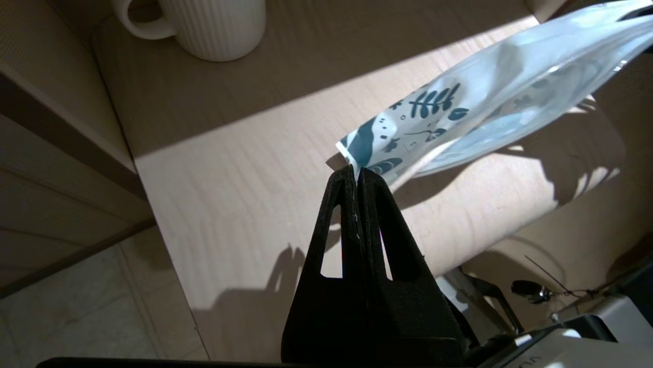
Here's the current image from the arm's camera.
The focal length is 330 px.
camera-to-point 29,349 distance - 876 millimetres
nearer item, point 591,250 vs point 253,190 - point 253,190
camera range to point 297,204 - 291 millimetres
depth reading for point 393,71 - 339 millimetres
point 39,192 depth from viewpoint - 587 millimetres
